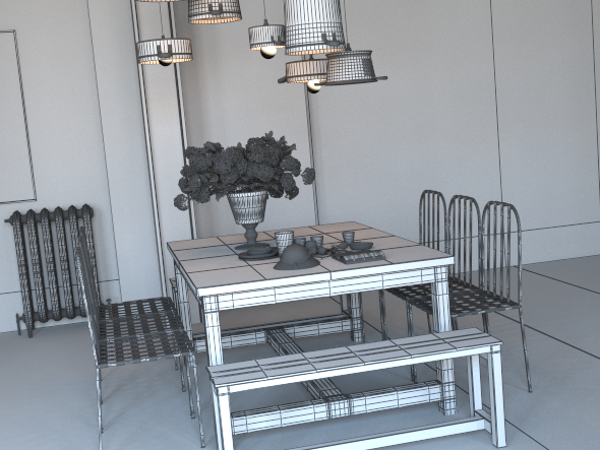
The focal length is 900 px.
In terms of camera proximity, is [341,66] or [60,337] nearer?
[341,66]

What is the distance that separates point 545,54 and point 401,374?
4.12m

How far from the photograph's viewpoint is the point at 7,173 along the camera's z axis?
7.18 meters

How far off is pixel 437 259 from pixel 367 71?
1.19m

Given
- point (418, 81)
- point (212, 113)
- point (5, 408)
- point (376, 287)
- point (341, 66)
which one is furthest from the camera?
point (418, 81)

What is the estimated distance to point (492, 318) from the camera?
6.29 meters

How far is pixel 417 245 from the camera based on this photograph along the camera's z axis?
15.5ft

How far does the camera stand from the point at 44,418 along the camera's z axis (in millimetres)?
4964

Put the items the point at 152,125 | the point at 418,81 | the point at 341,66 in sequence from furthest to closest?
the point at 418,81 > the point at 152,125 > the point at 341,66

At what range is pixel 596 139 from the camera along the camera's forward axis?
8277mm

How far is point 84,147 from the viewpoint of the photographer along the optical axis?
7.30 m

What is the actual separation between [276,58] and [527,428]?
4178mm

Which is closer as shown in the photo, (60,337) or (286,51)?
(286,51)

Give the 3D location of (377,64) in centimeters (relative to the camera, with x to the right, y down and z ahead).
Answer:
(67, -138, 775)

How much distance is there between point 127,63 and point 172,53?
1977 mm

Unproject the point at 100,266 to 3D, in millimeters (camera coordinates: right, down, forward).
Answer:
(-1625, 340, 7414)

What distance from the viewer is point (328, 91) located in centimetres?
768

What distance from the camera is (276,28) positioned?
4901 millimetres

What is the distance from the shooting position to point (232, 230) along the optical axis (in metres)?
7.45

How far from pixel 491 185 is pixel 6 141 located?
414 cm

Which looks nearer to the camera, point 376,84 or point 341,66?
point 341,66

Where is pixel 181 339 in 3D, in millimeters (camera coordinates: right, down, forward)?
(-587, 571, 4500)

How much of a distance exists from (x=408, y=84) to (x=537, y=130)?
1305mm
